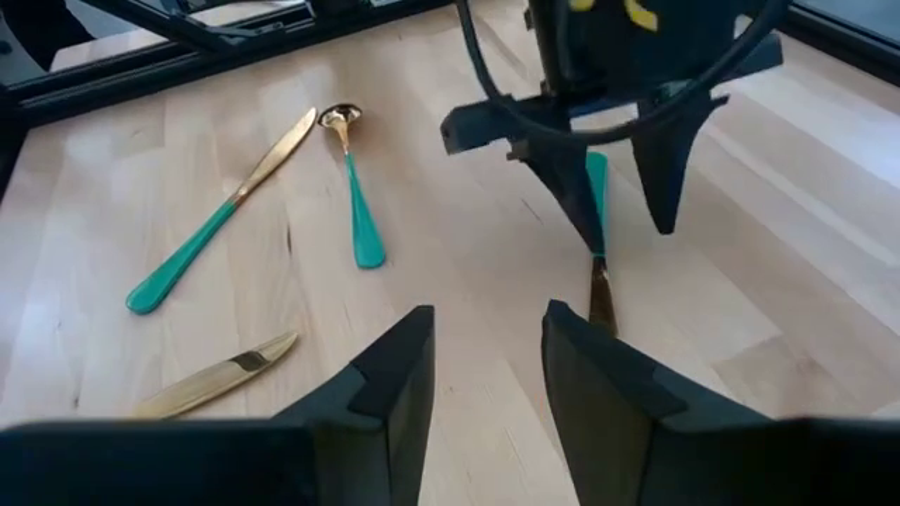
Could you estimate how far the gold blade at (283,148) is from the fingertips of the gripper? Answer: Something like 34.1 centimetres.
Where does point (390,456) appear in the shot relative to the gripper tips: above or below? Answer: Point (390,456) appears below the gripper tips in the shot.
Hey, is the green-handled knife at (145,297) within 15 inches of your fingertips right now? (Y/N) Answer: Y
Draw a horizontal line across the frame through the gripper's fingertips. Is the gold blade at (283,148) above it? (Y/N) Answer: Y.
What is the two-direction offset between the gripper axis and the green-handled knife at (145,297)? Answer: You'd move 21.3 centimetres left and 7.7 centimetres down.
